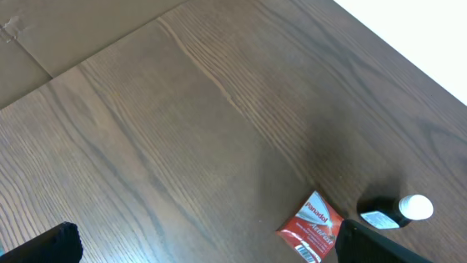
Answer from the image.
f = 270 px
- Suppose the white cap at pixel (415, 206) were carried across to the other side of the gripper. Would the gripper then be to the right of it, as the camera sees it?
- Yes.
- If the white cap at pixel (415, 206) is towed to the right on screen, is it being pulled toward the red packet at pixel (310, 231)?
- No.
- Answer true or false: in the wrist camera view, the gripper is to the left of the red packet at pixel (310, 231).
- True.
